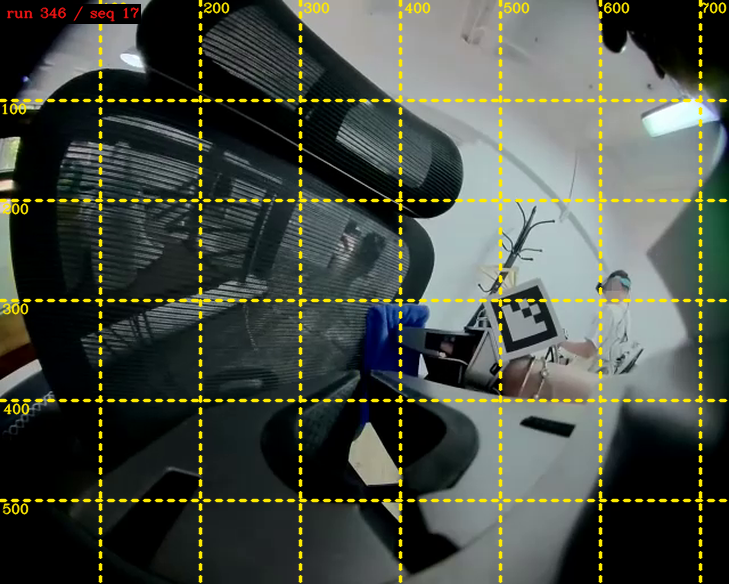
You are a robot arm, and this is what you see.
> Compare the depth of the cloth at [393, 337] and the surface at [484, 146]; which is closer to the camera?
The cloth at [393, 337]
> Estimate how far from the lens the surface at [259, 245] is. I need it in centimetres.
14.1 centimeters
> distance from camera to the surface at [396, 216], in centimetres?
23.9 centimeters
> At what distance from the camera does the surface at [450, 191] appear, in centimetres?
19.8 centimeters
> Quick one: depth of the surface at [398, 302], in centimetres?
30.4 centimeters
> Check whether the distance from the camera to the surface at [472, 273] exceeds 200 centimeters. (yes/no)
No
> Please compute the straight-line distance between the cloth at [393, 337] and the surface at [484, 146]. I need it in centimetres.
170.3 centimeters
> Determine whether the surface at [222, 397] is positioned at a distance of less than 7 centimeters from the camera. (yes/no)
No
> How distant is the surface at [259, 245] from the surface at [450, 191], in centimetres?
23.8 centimeters
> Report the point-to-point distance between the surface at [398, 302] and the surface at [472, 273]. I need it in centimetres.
120.6 centimeters
